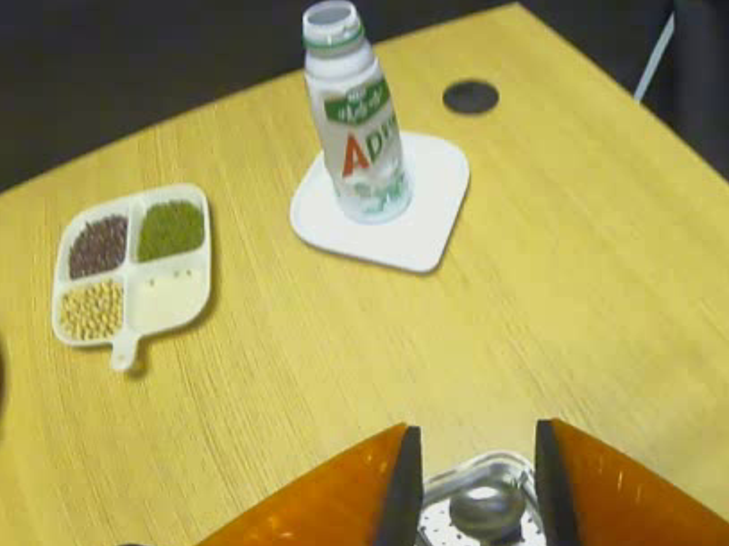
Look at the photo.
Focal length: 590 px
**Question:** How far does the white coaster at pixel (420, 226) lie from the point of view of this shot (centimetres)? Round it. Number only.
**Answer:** 48

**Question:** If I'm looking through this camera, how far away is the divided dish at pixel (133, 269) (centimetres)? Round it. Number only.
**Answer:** 49

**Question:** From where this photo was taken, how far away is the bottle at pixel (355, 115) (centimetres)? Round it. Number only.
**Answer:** 39

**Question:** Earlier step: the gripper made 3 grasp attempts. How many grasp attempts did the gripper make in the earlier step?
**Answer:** 3 grasp attempts

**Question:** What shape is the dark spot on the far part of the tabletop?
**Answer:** It is a round, slightly oval-looking spot.

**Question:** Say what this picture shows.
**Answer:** A gripper with orange fingers is over a wooden table that holds a bottle on a white mat, a divided dish of beans or grains, and a small metal tray.

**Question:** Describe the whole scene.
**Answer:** A light wooden table is seen from above, with a white bottle standing on a flat white mat and a four-part dish holding dark, green and tan beans or grains. Two orange gripper fingers reach in from the bottom edge, with a shiny metal item on a tray between them. The area beyond the table is dark.

